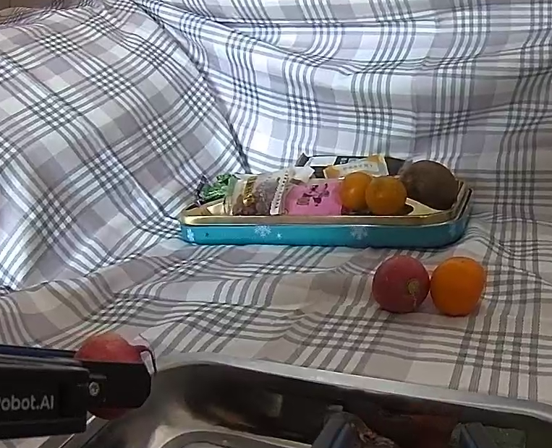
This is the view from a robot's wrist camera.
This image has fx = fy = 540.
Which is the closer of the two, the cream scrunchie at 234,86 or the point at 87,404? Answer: Not in view
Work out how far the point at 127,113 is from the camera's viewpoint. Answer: 649 mm
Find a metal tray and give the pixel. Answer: 394,392
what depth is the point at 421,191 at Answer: 509 mm
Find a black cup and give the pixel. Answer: Not in this picture
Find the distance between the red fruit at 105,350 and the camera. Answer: 196 mm
